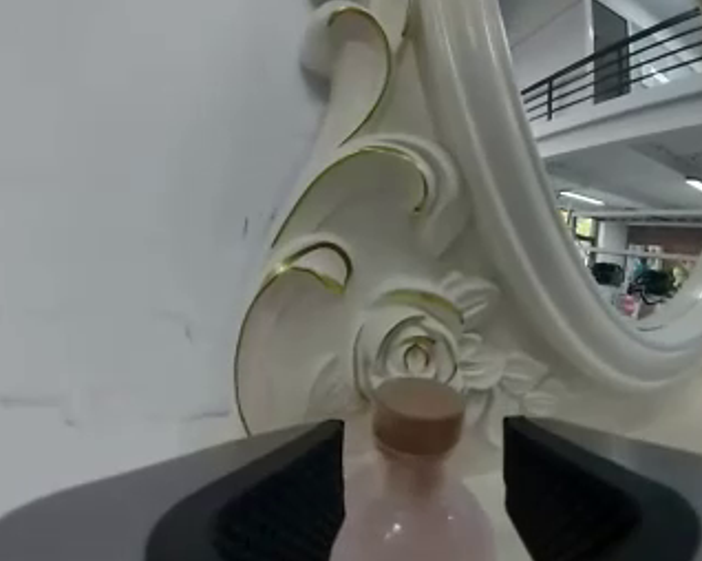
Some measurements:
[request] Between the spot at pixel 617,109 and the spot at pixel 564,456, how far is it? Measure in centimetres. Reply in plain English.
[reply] Going straight from the spot at pixel 564,456 to the spot at pixel 617,109 covers 385.7 cm.
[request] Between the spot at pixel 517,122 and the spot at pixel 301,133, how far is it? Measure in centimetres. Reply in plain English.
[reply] Going straight from the spot at pixel 301,133 to the spot at pixel 517,122 covers 11.8 cm.
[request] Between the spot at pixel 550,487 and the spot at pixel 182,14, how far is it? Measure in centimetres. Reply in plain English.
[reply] Going straight from the spot at pixel 182,14 to the spot at pixel 550,487 covers 26.2 cm.
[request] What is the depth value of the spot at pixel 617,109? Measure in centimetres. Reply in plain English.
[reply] The camera is separated from the spot at pixel 617,109 by 238.8 cm.
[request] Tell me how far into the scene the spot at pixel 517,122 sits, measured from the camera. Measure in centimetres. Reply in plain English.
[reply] The range from the camera to the spot at pixel 517,122 is 14.7 cm.
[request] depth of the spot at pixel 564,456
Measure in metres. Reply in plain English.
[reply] From the viewpoint of this photo, the spot at pixel 564,456 is 0.057 m away.
